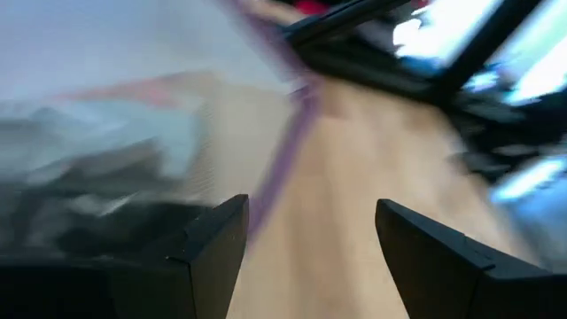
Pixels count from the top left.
How distant is pixel column 275, row 52 from pixel column 335, row 83?
A) 0.086 meters B) 0.221 meters C) 0.138 meters D) 0.053 meters
A

distance from camera to pixel column 328, row 250?
A) 0.202 meters B) 0.291 meters
A

Depth reading at pixel column 335, row 83?
A) 0.144 meters B) 0.090 meters C) 0.230 meters D) 0.368 meters
D

Which is farther away in this picture, pixel column 283, row 243 or pixel column 201, row 254?
A) pixel column 201, row 254 B) pixel column 283, row 243
B

Pick the nearer of pixel column 275, row 52 and pixel column 215, row 291.
A) pixel column 215, row 291 B) pixel column 275, row 52
A

Tell me the distance from the viewpoint to pixel column 229, row 270.
A) 0.053 meters B) 0.083 meters C) 0.022 meters D) 0.034 meters
B

